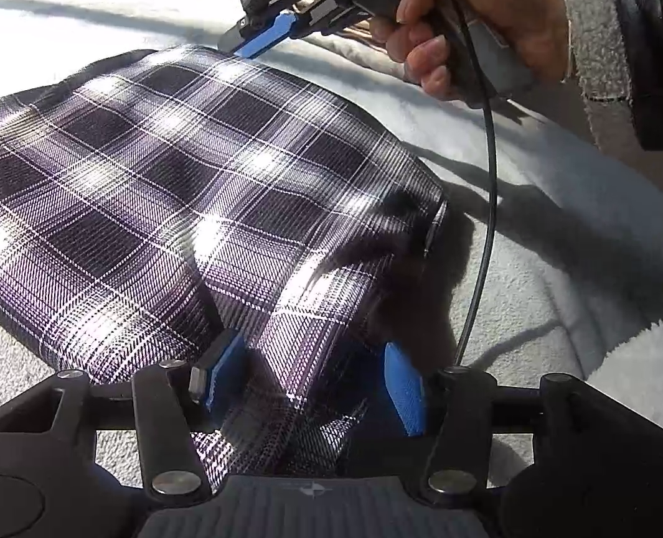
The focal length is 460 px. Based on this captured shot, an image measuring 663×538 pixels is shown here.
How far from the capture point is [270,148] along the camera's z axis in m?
0.24

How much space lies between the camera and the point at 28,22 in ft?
1.17

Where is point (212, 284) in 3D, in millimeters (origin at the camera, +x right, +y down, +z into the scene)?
(-46, 6, 177)

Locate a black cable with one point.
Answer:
(493,199)

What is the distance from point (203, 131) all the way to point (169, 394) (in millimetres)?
181

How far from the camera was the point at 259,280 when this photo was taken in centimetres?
18.0

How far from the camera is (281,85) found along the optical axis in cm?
27.4

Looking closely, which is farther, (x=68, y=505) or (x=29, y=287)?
(x=29, y=287)

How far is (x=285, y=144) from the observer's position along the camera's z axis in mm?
243

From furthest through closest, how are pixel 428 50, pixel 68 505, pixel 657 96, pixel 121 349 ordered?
pixel 428 50, pixel 657 96, pixel 121 349, pixel 68 505

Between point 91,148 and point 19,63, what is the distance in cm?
16.6

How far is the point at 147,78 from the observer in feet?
0.83

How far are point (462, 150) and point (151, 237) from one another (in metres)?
0.29

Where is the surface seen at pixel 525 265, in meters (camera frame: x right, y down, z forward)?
(0.120, -0.001, 0.272)

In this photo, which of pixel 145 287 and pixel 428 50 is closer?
pixel 145 287

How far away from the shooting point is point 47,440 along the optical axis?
0.212 feet

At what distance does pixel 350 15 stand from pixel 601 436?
314 mm

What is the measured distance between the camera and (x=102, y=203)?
18.4 centimetres

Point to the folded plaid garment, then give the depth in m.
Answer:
[163,197], 0.199 m
